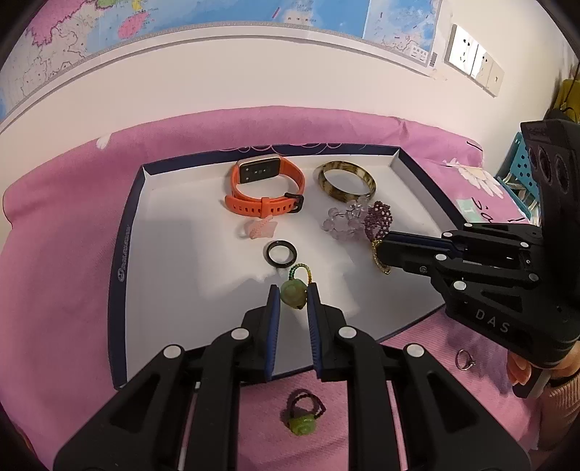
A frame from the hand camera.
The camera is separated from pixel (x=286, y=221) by 18 centimeters.
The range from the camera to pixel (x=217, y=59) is 18 centimeters.
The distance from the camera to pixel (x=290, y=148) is 21 centimeters.
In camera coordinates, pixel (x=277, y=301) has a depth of 11 centimeters.
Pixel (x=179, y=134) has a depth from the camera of 22 centimeters.
